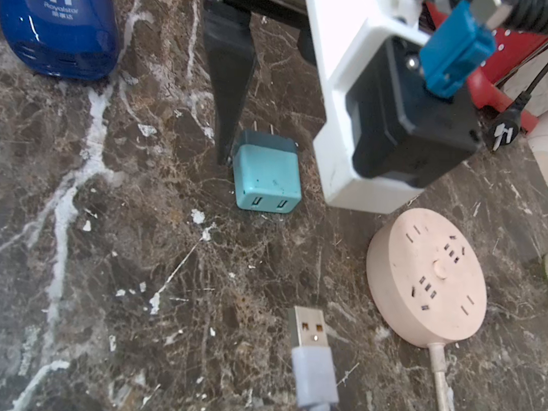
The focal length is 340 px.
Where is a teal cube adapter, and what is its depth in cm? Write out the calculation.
Position in the image: (264, 162)
Edges: (234, 174), (298, 168)
Size in pixels = √((298 - 234)² + (174 - 168)²) = 64 px
Actual size ≈ 4.3 cm
Depth = focal length · actual size / size in pixels = 340 · 4.3 / 64 = 22.8 cm
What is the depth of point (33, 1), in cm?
18.3
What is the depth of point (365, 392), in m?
0.226
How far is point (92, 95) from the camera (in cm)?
21.2
